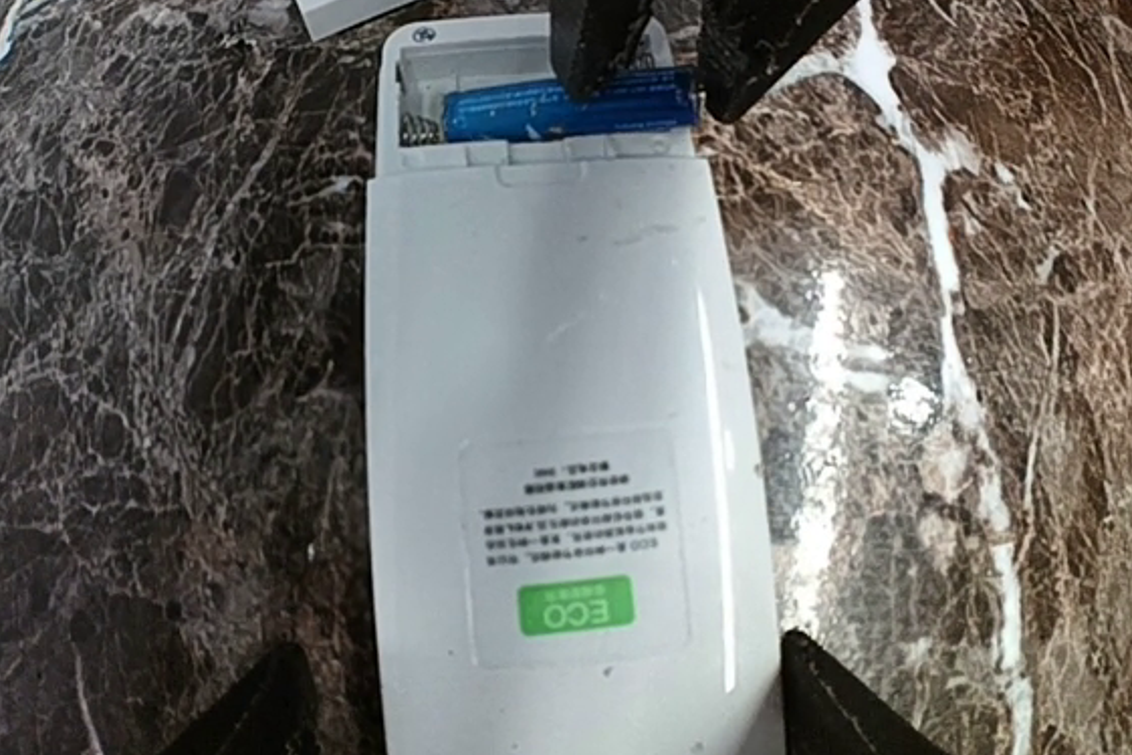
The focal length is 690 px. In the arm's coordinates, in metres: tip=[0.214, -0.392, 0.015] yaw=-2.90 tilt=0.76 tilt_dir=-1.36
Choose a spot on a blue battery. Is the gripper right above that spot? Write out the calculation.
Blue battery: at (646, 97)
Spot straight below the gripper: (544, 678)
Offset right in the picture ≈ 0.017 m
Offset up in the picture ≈ 0.087 m
Picture right, in the arm's axes = (cos(yaw), sin(yaw)) = (cos(-2.90), sin(-2.90)) = (-0.971, -0.239)
Picture up, in the arm's axes = (-sin(yaw), cos(yaw)) = (0.239, -0.971)
Move = offset right × picture right + offset up × picture up = 0.017 × (-0.971, -0.239) + 0.087 × (0.239, -0.971) = (0.004, -0.089) m
New position = tip + move = (0.214, -0.392) + (0.004, -0.089) = (0.218, -0.481) m
Distance to move = √(0.004² + (-0.089)²) = 0.089 m
Lined up (within 0.02 m)? 0.089 ≥ 0.02, so no
